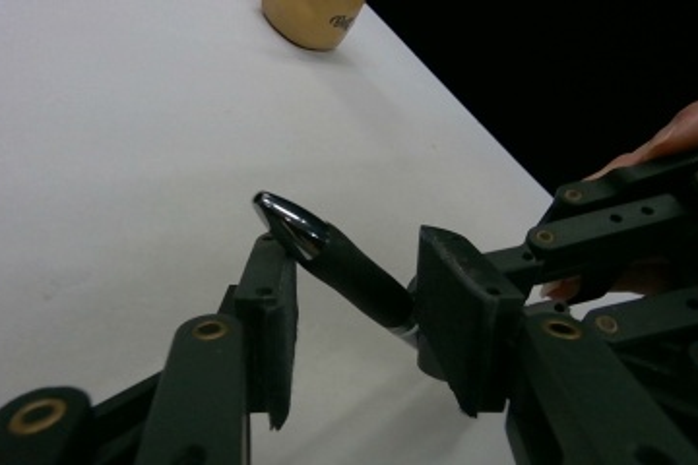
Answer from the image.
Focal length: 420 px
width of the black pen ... 1 cm
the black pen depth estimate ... 9 cm
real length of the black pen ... 5 cm
